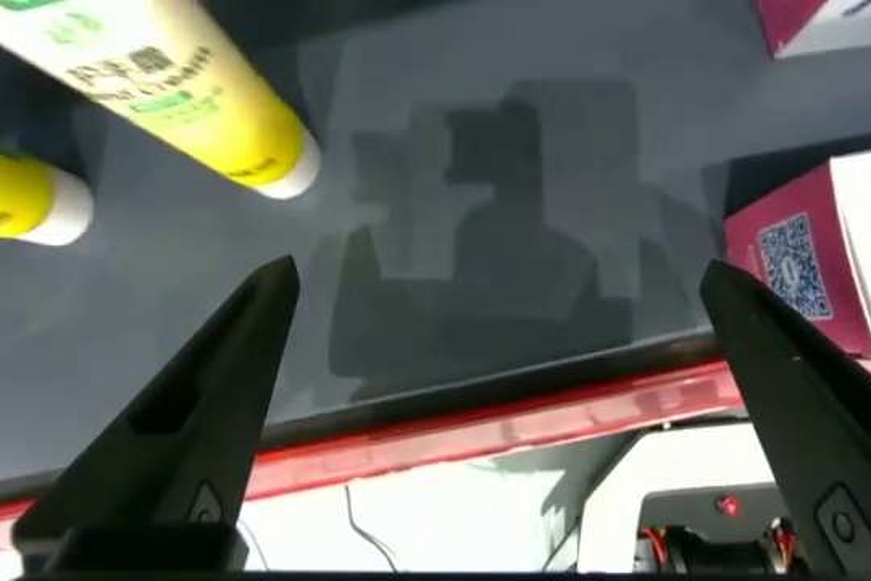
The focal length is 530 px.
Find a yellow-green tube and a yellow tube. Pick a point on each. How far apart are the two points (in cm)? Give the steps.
Yellow-green tube: pixel (166, 94), depth ≈ 12.6 cm
Yellow tube: pixel (13, 197), depth ≈ 17.5 cm
Gap across the image ≈ 8.0 cm
Depth gap = 17.5 - 12.6 = 4.9 cm
Straight-line distance = √(gap across the image² + depth gap²) = √(8.0² + 4.9²) = 9.4 cm
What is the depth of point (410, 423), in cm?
18.8
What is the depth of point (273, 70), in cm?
20.7
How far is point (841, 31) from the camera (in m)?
0.162
